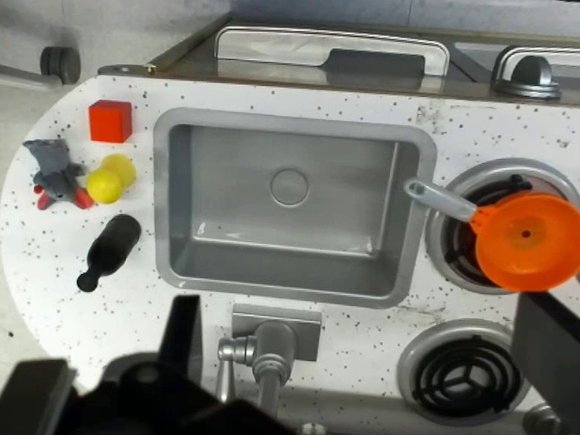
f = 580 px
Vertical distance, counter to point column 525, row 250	3 centimetres
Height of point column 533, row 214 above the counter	3 centimetres
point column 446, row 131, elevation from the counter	0 centimetres
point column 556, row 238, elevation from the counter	3 centimetres
